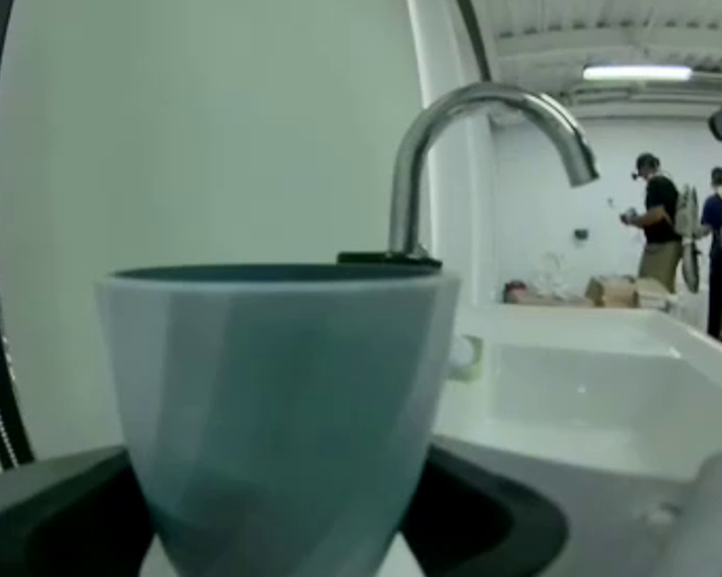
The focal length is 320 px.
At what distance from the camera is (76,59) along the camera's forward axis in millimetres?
154

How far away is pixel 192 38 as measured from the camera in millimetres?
260

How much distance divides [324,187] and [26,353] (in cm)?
49.2

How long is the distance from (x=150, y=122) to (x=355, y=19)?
2.448 feet

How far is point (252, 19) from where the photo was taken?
0.350 m

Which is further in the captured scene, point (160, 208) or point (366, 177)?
point (366, 177)

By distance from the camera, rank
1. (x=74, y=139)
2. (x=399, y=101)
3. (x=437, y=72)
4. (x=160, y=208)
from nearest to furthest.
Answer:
1. (x=74, y=139)
2. (x=160, y=208)
3. (x=399, y=101)
4. (x=437, y=72)

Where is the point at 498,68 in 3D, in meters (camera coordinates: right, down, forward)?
(1.530, -2.193, 2.947)

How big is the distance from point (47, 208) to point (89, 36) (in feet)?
0.534

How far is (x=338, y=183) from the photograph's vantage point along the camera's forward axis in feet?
1.958

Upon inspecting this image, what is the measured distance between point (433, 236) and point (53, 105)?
146.6 cm

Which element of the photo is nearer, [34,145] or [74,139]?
[34,145]

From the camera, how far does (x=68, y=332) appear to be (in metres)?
0.171

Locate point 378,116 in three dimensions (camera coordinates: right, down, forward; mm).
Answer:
(67, -460, 818)

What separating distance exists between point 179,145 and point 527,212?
12.484ft

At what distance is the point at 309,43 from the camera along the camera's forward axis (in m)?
0.485

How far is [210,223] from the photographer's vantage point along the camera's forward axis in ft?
1.009

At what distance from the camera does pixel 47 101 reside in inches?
5.48

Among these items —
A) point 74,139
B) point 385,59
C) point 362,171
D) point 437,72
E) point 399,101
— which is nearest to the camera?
point 74,139

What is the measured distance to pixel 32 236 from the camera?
0.468 ft

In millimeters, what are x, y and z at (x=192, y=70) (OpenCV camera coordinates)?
(-164, -239, 265)

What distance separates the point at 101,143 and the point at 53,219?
0.078 m
